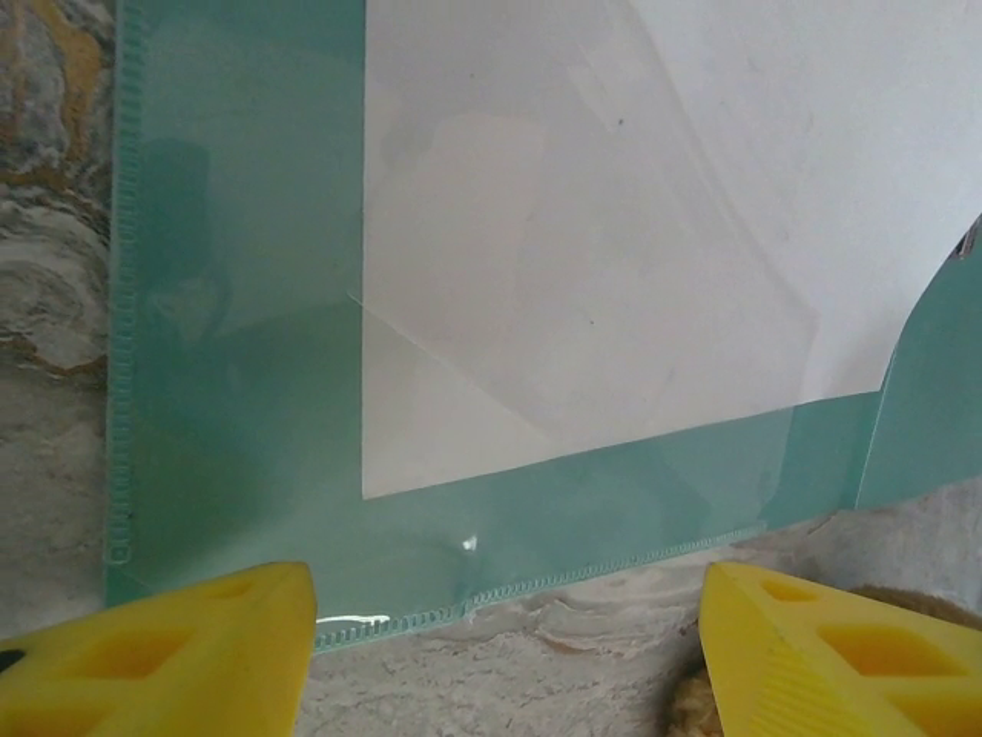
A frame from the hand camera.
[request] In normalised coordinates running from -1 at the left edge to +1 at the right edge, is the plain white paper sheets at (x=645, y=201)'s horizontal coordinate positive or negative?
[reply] positive
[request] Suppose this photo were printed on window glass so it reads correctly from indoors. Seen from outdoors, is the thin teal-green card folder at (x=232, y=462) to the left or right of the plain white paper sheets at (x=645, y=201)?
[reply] right
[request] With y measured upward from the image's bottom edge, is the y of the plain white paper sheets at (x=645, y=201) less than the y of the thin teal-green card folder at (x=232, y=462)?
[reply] no
